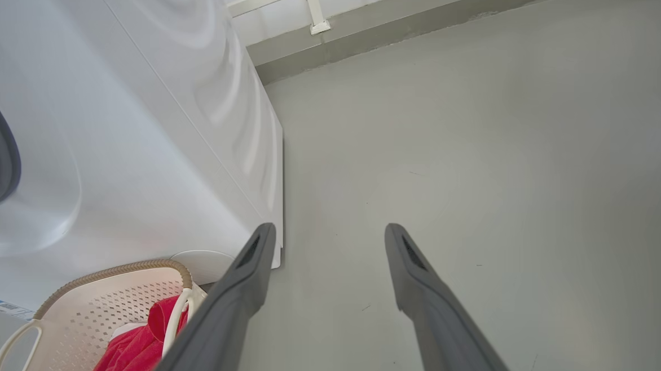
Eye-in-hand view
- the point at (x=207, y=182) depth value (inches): 12.3
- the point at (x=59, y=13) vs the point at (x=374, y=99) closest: point at (x=59, y=13)
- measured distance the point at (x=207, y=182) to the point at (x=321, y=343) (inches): 10.9
